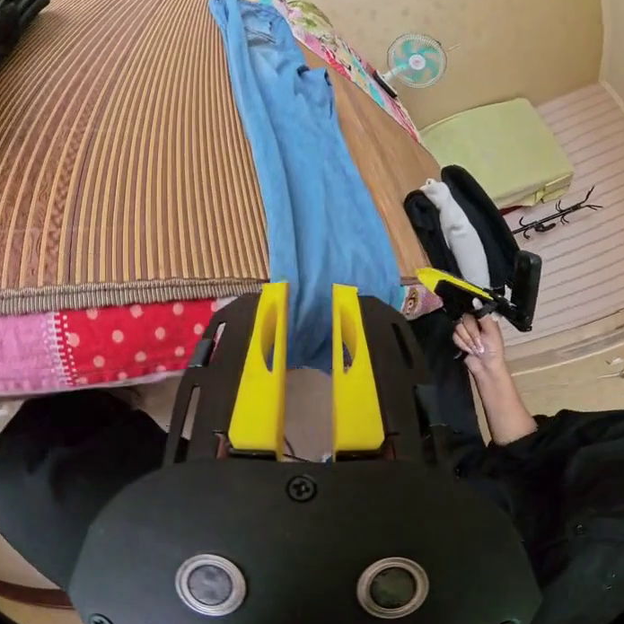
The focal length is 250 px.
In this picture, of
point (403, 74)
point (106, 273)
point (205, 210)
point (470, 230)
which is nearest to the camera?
point (106, 273)

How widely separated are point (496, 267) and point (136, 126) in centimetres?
67.1

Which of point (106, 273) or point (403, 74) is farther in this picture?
point (403, 74)

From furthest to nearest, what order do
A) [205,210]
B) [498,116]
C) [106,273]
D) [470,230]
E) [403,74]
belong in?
[498,116] → [403,74] → [470,230] → [205,210] → [106,273]

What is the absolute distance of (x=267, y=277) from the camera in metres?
0.22

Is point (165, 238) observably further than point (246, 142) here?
No

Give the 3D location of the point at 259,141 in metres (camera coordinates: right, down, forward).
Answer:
(-0.062, -0.194, 0.245)

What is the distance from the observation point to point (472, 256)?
0.47m

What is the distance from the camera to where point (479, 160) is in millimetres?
1560

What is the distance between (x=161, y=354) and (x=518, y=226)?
256.2cm

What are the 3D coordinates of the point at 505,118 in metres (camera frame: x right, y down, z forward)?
(1.643, -1.600, 1.341)

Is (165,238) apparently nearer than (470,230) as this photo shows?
Yes

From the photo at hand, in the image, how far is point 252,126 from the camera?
24.6 centimetres

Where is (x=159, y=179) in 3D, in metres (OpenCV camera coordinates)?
(-0.129, -0.109, 0.171)

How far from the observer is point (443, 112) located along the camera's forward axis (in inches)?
60.83

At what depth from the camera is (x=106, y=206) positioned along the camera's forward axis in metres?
0.14

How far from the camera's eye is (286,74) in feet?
1.01

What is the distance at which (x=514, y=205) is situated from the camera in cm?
163.9

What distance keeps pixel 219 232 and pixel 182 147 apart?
0.10 meters

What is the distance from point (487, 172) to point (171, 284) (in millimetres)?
2323

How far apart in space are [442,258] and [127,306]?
58.1 centimetres

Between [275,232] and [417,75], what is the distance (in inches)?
60.84

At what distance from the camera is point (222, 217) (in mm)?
205
